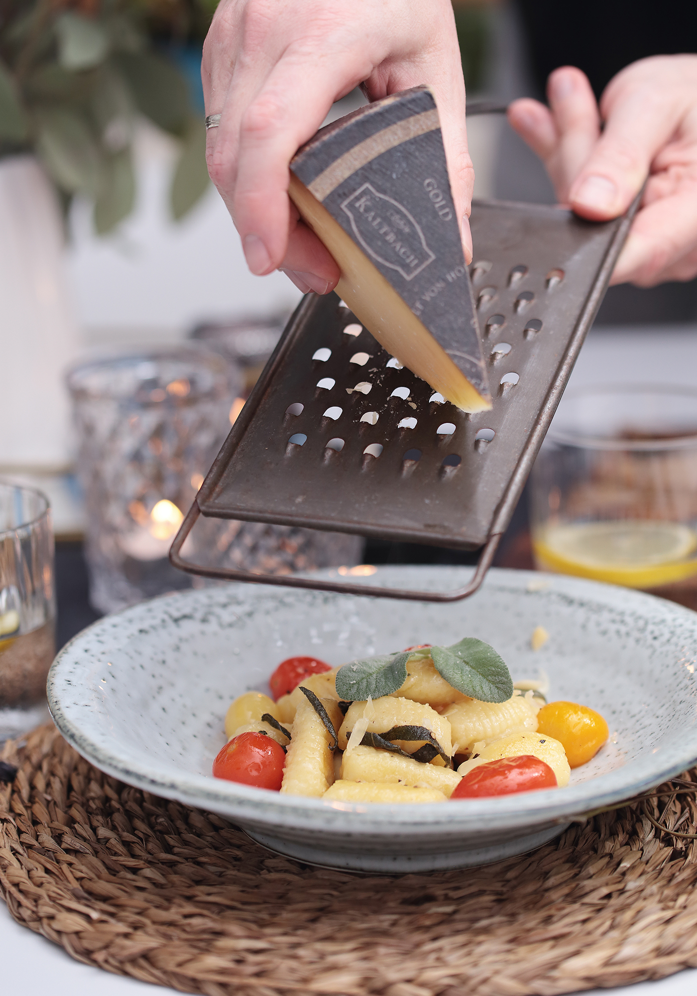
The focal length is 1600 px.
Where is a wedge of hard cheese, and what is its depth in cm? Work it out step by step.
Pixel: (396, 239)
Edge pixels: (354, 113), (465, 409)
Span in pixels = sqrt((465 - 354)^2 + (409 - 113)^2) = 316 px
Physical span ≈ 9.6 cm
Distance = focal length * physical span / span in pixels = 1600 * 9.6 / 316 = 48.6 cm
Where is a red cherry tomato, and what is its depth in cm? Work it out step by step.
Pixel: (506, 778)
Edge pixels: (454, 789), (551, 770)
Span in pixels = sqrt((551 - 454)^2 + (789 - 770)^2) = 99 px
Physical span ≈ 3.1 cm
Distance = focal length * physical span / span in pixels = 1600 * 3.1 / 99 = 50.1 cm
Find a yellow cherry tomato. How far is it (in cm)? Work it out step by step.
Pixel: (573, 729)
Edge pixels: (541, 707), (599, 748)
Span in pixels = sqrt((599 - 541)^2 + (748 - 707)^2) = 71 px
Physical span ≈ 2.4 cm
Distance = focal length * physical span / span in pixels = 1600 * 2.4 / 71 = 54.1 cm
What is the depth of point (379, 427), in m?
0.53
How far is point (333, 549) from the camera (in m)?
0.75
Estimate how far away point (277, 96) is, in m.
0.47
